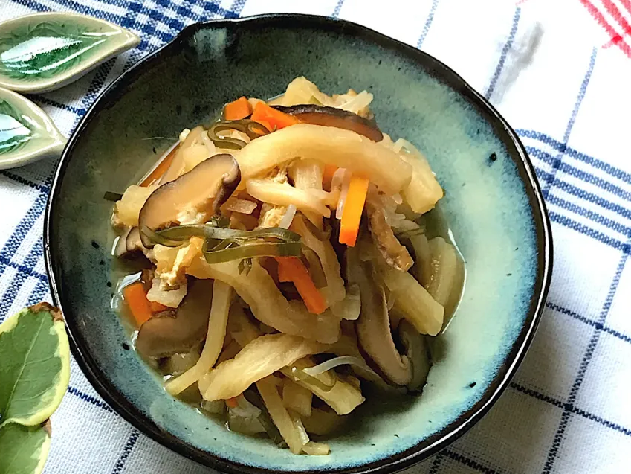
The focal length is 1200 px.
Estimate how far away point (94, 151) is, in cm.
33.5
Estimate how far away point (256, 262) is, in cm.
30.9
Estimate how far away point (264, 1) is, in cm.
38.3
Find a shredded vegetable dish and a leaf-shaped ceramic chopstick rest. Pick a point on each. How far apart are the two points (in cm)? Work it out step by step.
Shredded vegetable dish: pixel (288, 265), depth ~ 30.7 cm
Leaf-shaped ceramic chopstick rest: pixel (39, 51), depth ~ 36.7 cm
Offset across the image ~ 9.8 cm
Depth offset = 36.7 - 30.7 = 6.0 cm
Distance = sqrt(offset across the image**2 + depth offset**2) = sqrt(9.8**2 + 6.0**2) = 11.5 cm
